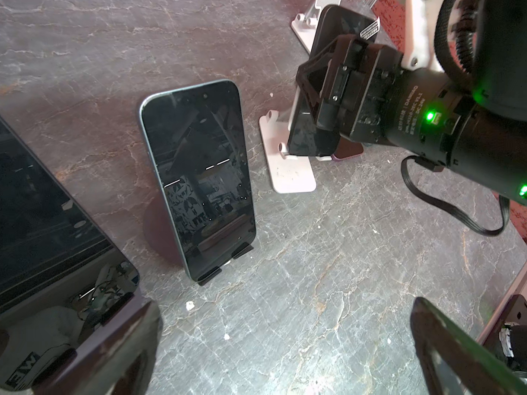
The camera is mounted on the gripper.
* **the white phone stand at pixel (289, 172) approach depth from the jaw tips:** 233 mm.
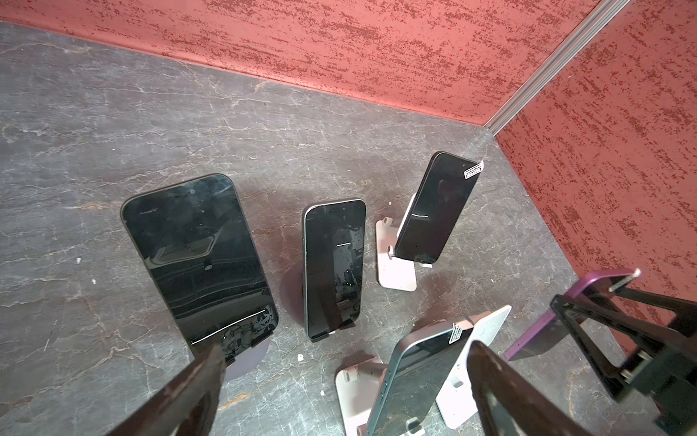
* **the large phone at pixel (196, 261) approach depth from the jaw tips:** 88 mm.
